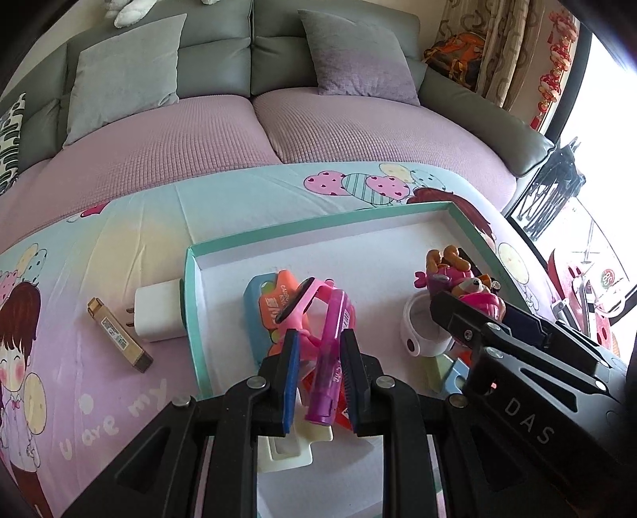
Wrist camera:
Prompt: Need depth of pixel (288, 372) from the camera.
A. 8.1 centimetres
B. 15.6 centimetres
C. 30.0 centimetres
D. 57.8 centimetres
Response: A.

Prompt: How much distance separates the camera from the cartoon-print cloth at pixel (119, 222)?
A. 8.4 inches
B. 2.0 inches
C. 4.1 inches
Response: A.

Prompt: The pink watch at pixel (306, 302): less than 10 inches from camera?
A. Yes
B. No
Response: A.

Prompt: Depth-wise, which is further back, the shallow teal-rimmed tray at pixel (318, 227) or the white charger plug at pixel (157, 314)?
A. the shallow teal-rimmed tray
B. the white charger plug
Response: A.

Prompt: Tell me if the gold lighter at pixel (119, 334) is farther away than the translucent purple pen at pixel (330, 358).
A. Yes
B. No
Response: A.

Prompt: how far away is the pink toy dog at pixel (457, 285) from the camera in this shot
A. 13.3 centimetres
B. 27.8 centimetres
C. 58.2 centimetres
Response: A.

